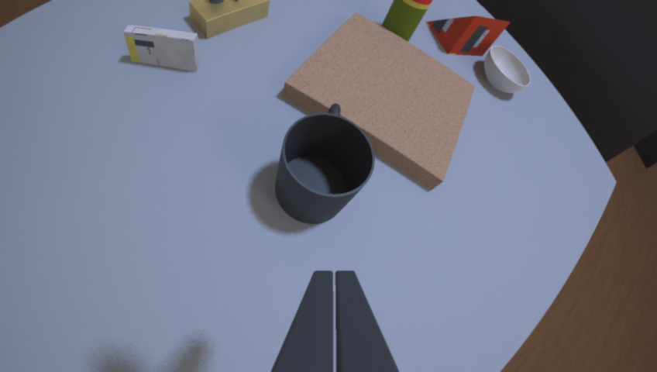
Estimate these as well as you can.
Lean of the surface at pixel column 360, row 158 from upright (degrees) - 1 deg
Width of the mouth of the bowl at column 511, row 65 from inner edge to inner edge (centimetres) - 9.2 cm
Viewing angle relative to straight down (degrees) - 27 deg
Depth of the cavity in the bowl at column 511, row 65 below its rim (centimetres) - 3.9 cm
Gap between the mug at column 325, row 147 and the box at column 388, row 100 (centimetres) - 1.7 cm
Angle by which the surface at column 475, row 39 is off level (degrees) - 90 deg
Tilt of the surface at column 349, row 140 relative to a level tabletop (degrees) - 89 deg
